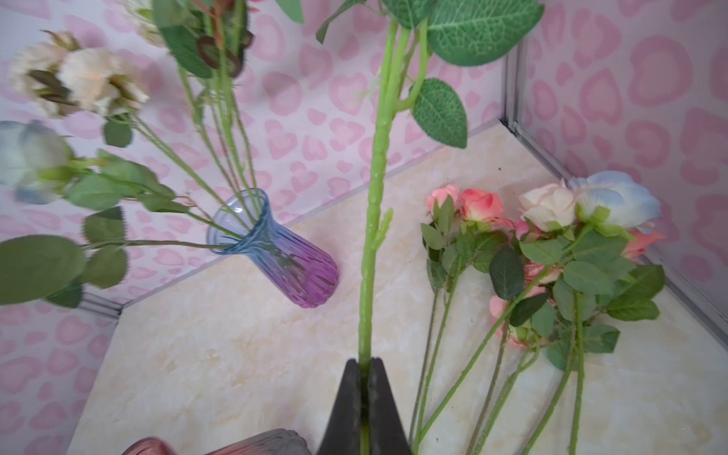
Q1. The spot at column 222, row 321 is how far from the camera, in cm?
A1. Around 56.3 centimeters.

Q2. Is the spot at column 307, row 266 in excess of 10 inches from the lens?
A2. yes

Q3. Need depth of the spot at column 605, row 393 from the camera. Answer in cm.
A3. It's 28.1 centimeters away.

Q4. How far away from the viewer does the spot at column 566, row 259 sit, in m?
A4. Roughly 0.306 meters from the viewpoint.

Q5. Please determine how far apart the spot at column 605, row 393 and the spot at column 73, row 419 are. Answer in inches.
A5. Straight line: 42.8 inches.

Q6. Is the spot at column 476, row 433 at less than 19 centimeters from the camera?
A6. no

